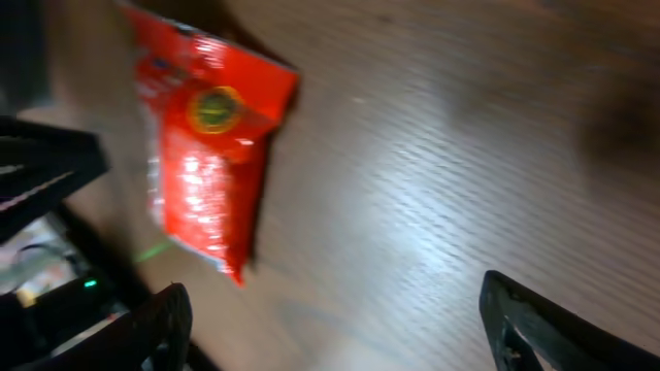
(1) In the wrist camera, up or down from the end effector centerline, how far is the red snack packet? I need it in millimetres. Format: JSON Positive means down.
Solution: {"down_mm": -41}
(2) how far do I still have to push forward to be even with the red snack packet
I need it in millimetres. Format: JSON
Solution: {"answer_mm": 120}
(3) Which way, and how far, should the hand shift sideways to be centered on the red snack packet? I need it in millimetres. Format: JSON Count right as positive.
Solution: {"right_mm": -64}
